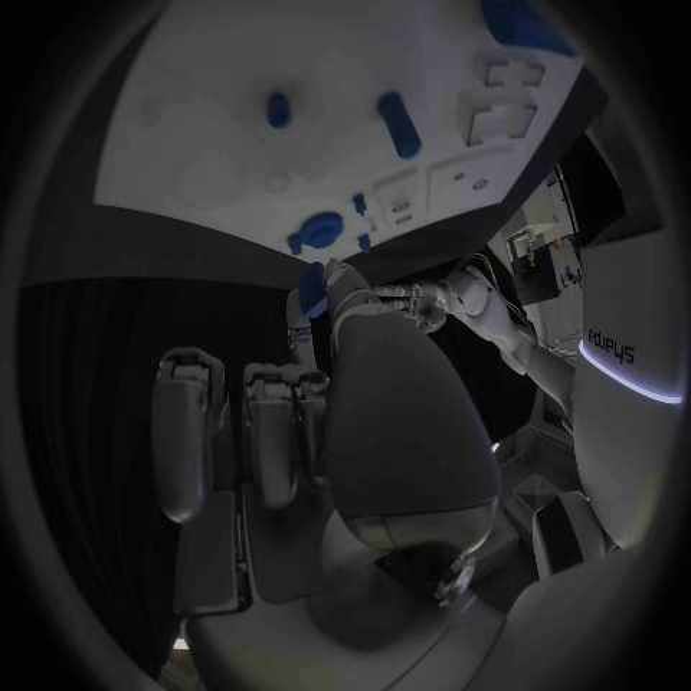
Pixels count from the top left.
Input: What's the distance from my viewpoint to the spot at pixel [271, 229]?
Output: 22.1 cm
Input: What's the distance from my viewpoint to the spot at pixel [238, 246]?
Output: 23.2 cm
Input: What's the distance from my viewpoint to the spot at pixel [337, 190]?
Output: 19.0 cm
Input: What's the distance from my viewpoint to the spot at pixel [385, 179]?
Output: 18.4 cm
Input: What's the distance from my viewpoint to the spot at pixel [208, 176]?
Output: 11.1 cm
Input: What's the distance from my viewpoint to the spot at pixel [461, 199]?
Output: 23.1 cm
